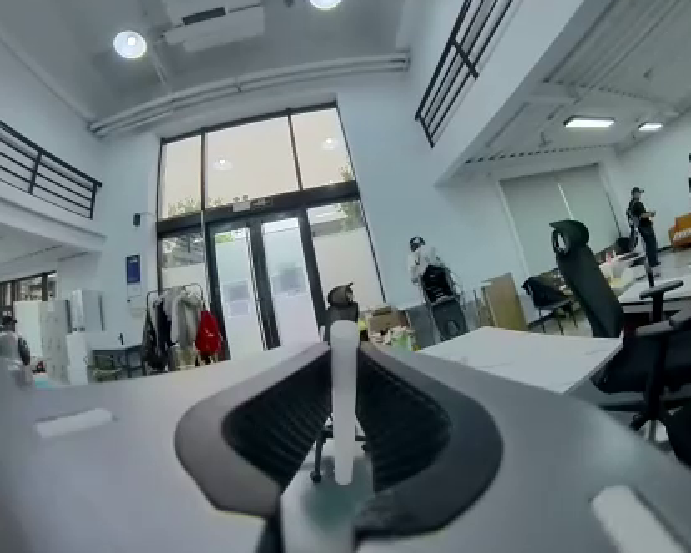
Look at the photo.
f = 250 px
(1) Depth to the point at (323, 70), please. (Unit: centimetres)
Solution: 337.2
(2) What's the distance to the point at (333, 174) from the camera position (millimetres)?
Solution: 3898
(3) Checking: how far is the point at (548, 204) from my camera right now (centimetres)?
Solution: 367.8
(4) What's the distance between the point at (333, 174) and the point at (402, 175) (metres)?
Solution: 1.127
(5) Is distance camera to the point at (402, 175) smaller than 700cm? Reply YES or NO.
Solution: YES.
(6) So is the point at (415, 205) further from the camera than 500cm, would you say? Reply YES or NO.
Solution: NO.
